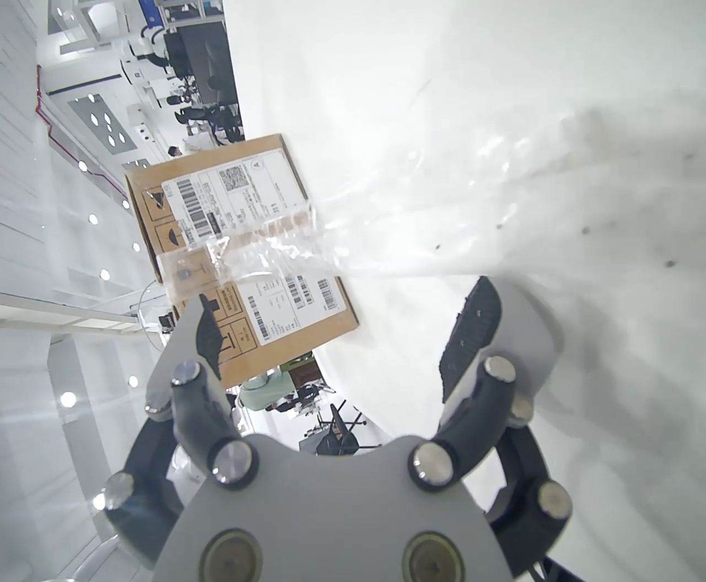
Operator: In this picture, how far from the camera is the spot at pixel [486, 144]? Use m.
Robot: 0.078 m, roughly.
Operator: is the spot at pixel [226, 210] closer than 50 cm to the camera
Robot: yes
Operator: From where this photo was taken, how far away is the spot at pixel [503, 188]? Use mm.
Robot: About 80 mm from the camera.
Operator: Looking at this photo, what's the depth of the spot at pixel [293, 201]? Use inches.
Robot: I'd estimate 10.8 in.
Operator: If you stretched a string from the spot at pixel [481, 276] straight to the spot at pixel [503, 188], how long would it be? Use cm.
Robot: I'd say 3.3 cm.
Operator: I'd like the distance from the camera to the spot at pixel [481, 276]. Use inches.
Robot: Roughly 4.0 in from the viewpoint.
